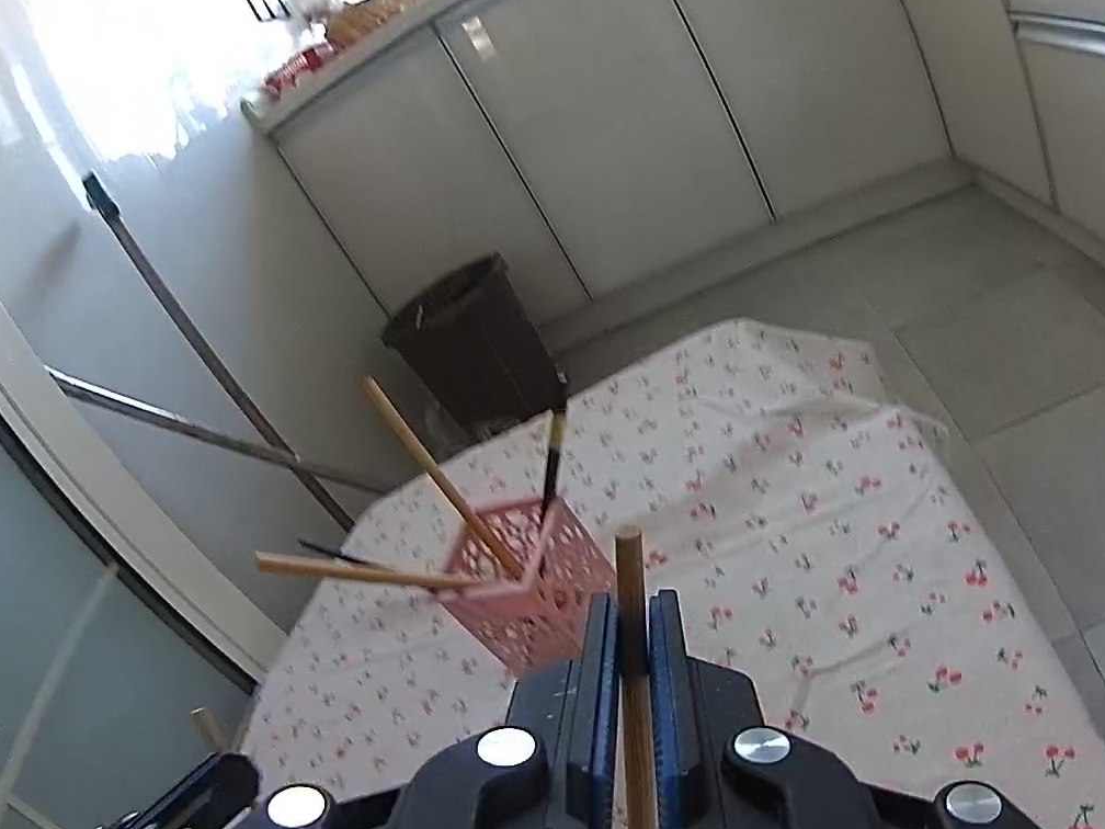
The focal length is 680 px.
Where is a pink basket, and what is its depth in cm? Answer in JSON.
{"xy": [533, 619], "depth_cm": 36.6}
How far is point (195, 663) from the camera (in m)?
0.547
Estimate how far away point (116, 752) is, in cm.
41.4
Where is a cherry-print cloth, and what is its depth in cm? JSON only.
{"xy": [812, 535], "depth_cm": 41.3}
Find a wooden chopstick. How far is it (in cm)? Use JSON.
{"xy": [399, 431], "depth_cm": 41.6}
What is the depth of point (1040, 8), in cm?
60.0
